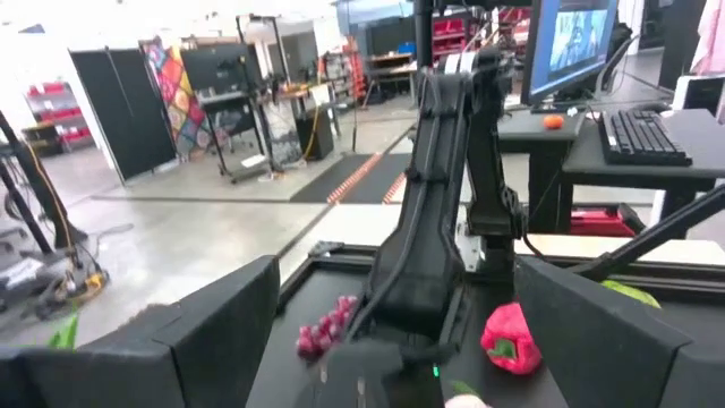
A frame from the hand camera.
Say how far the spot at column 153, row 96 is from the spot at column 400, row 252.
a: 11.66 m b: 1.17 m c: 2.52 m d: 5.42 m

d

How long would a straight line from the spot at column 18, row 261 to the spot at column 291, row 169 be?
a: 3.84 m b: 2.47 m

b

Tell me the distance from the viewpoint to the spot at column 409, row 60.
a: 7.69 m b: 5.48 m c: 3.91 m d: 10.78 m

b

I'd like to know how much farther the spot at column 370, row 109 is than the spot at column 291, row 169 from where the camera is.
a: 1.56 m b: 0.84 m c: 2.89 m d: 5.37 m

a

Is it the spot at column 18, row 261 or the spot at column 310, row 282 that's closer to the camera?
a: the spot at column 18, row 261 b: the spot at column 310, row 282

b

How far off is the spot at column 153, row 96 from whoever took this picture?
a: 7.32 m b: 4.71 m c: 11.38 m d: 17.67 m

b

